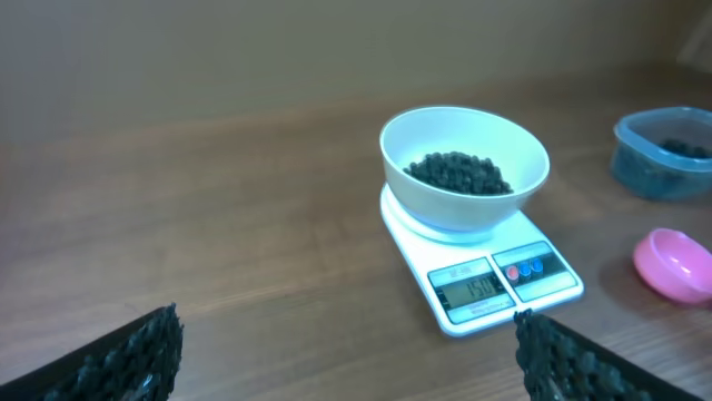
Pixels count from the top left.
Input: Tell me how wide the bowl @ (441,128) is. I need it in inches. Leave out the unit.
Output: 6.1
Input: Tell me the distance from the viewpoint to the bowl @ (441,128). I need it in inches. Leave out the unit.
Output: 17.2
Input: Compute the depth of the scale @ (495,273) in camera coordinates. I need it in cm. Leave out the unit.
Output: 35.0
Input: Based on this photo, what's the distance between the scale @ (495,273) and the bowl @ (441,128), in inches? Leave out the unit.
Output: 7.2
